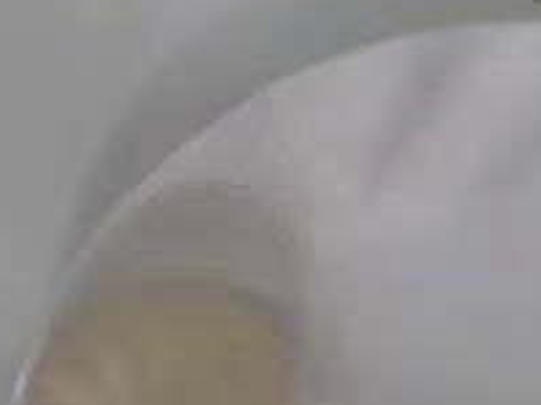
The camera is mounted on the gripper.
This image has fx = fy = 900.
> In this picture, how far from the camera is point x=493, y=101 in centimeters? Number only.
28.3
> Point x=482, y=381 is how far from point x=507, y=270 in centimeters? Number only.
3.6
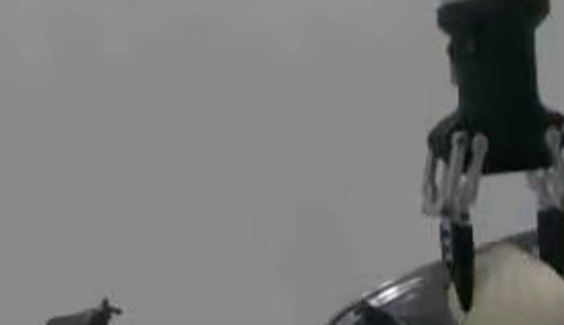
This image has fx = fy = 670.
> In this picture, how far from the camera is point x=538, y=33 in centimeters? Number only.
79.0
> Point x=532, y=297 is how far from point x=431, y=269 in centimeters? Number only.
9.8
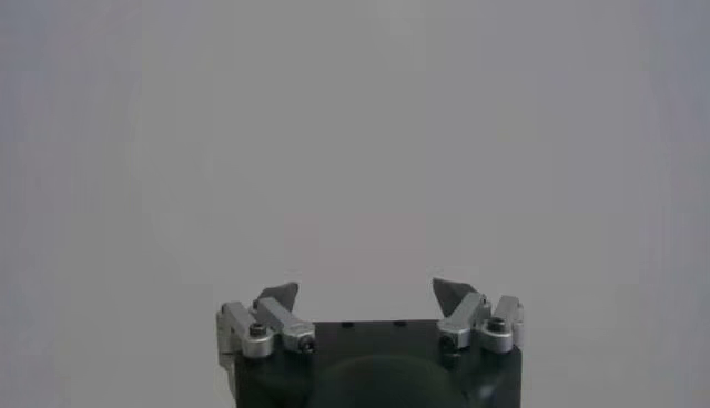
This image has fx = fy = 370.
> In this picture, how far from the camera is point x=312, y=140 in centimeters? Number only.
47.3
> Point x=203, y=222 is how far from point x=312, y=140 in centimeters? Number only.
17.9
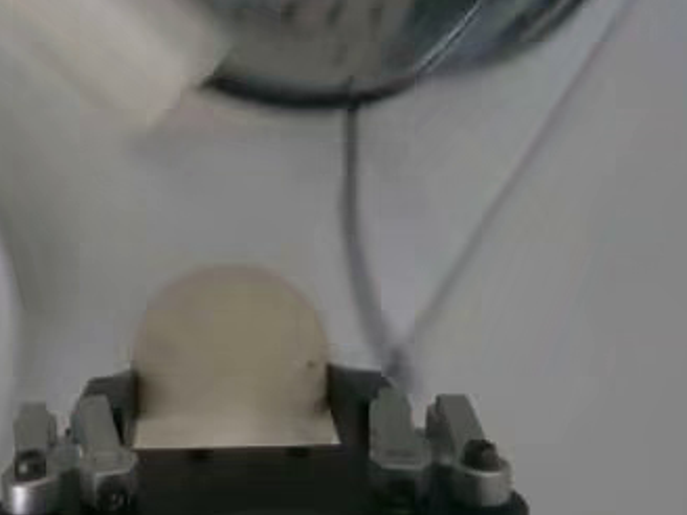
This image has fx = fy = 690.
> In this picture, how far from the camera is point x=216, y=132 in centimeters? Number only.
45.4
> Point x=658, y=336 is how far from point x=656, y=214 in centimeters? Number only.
11.5
